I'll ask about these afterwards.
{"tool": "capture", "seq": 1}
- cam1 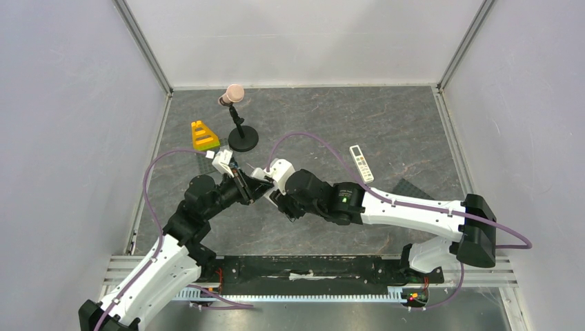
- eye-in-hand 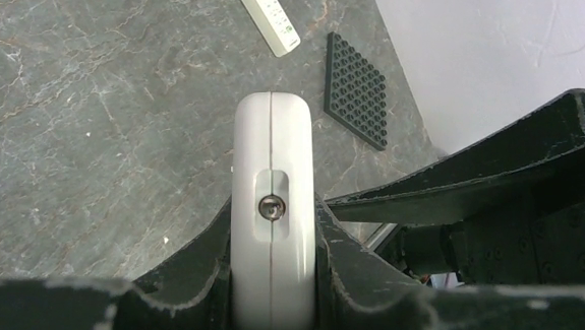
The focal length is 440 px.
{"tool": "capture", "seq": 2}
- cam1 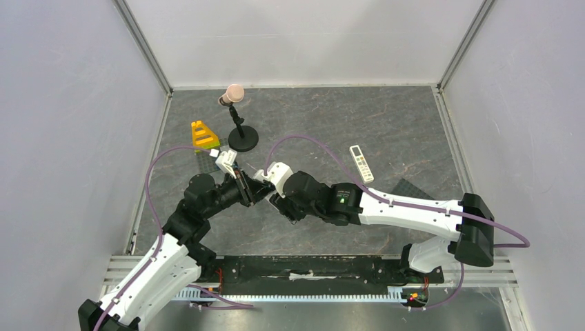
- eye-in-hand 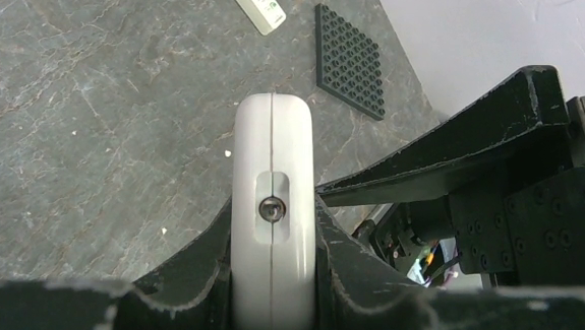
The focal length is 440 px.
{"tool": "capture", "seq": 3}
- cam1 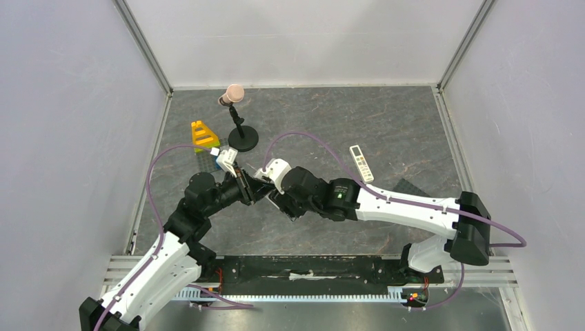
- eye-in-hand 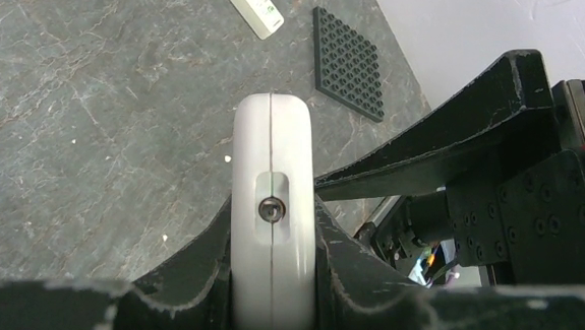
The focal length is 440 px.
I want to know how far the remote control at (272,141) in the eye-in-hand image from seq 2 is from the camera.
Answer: ~0.094m
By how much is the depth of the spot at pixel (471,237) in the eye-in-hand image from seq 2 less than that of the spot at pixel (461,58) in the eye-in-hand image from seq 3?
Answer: 0.567m
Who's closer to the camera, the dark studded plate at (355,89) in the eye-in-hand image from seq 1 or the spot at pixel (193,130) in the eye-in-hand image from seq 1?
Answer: the spot at pixel (193,130) in the eye-in-hand image from seq 1
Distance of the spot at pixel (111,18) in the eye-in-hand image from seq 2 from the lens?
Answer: ~0.349m
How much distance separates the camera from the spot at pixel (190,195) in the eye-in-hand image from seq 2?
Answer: ~0.359m
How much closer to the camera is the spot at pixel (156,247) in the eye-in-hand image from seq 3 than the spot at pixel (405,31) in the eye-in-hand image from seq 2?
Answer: 0.463m
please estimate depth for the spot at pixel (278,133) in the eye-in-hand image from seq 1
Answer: ~0.095m
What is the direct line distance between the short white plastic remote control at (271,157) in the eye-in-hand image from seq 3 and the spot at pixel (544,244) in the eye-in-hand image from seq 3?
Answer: ~0.102m
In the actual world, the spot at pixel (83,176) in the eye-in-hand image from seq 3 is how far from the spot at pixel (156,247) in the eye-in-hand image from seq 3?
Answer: ~0.075m
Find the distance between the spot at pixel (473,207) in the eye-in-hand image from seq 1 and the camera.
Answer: ~0.193m
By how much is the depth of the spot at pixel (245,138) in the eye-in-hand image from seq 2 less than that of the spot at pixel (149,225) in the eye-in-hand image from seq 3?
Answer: 0.234m
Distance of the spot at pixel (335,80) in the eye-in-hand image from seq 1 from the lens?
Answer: ~0.564m
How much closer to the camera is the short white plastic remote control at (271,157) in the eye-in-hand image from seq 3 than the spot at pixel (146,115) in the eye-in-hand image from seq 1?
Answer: 0.254m
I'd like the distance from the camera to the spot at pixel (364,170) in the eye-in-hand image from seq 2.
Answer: ~0.189m
